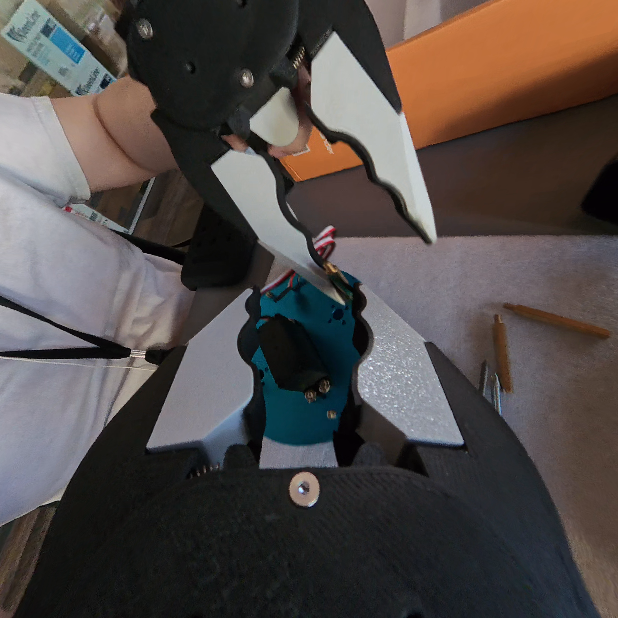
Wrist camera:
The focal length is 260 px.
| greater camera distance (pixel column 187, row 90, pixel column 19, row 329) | pixel column 19, row 329 |
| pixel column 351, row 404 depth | 7.4 centimeters |
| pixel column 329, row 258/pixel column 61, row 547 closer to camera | pixel column 61, row 547 |
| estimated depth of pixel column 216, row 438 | 6.4 centimeters |
